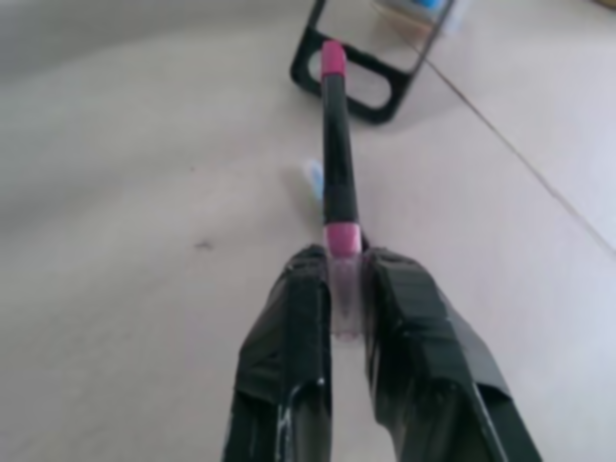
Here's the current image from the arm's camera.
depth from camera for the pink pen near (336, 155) About 0.112 meters
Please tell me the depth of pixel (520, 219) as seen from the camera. About 0.215 meters
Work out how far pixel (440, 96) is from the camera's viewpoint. About 0.263 meters
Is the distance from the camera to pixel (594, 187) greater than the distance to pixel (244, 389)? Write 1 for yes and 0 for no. 1
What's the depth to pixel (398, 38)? About 0.291 meters
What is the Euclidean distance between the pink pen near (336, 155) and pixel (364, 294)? About 0.044 meters
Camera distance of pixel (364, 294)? About 0.088 meters
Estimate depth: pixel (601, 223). About 0.218 meters
